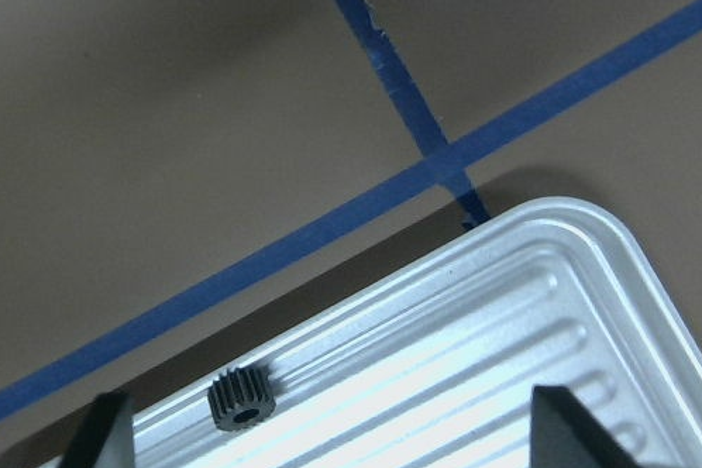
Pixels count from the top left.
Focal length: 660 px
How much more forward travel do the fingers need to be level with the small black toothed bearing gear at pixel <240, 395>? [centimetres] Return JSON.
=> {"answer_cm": 6}
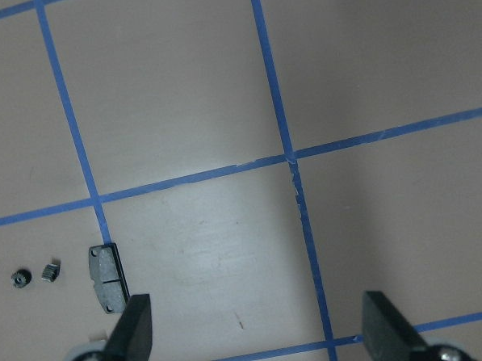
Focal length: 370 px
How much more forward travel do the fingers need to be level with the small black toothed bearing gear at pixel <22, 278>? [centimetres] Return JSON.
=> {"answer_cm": 29}
